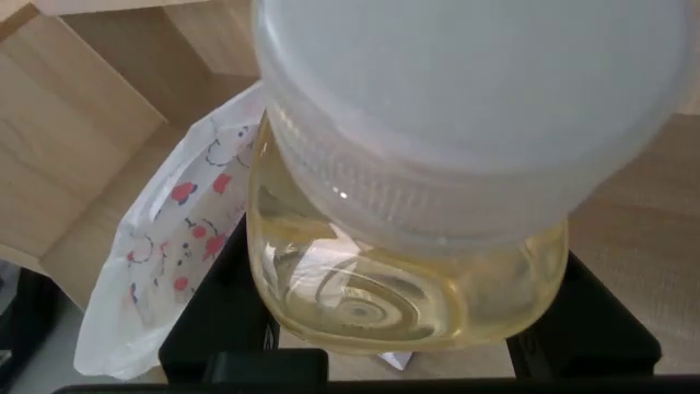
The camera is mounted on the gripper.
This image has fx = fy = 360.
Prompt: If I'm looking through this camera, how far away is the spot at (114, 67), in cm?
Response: around 60.0cm

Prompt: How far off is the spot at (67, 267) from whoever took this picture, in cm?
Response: around 55.7cm

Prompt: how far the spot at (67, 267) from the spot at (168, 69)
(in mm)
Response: around 384mm

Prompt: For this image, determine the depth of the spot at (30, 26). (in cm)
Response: around 51.8cm

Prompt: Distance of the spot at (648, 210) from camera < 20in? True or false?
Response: true

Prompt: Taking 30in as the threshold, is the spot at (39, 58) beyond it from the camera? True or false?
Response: false

